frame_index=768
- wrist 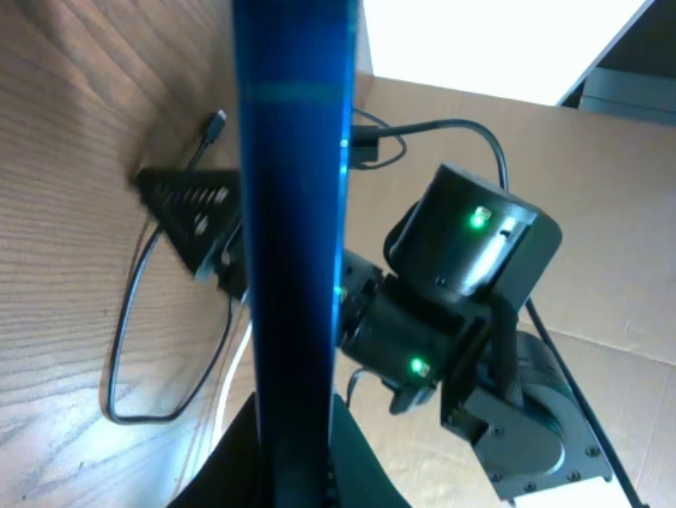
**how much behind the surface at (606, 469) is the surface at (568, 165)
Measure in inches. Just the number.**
24.8

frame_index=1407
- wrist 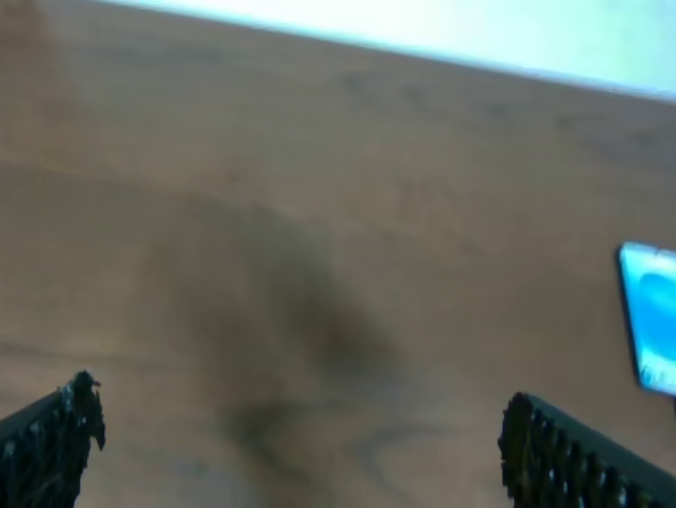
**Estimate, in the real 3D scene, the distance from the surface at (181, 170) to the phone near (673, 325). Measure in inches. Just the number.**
20.2

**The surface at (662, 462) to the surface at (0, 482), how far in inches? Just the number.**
18.1

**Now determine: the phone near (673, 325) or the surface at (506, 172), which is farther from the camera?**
surface at (506, 172)

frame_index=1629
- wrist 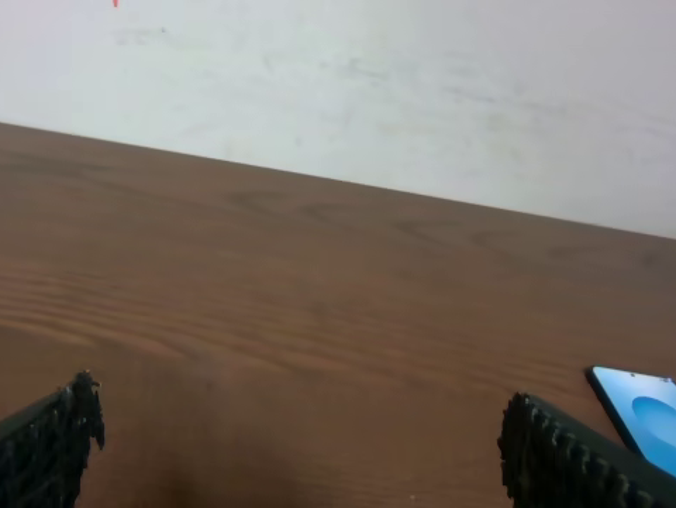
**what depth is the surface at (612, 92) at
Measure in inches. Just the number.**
23.3

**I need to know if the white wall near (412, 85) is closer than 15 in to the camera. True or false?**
False

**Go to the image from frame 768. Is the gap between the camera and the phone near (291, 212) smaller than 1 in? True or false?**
False

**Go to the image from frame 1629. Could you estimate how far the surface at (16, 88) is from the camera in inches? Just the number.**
20.7

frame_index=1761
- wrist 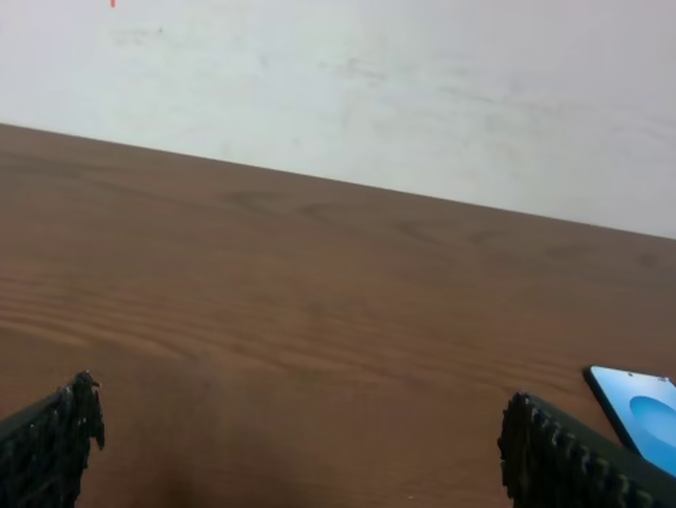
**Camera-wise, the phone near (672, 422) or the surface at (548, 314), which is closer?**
phone near (672, 422)

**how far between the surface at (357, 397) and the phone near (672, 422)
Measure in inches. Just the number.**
9.4

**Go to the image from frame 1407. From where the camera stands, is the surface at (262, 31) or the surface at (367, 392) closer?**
surface at (367, 392)

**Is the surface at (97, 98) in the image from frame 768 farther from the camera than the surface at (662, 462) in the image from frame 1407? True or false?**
False

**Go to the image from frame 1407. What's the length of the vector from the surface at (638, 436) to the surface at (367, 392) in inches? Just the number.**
8.8

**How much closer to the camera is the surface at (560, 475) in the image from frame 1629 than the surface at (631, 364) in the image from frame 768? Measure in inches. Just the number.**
29.4

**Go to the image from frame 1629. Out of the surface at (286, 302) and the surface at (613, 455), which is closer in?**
surface at (613, 455)

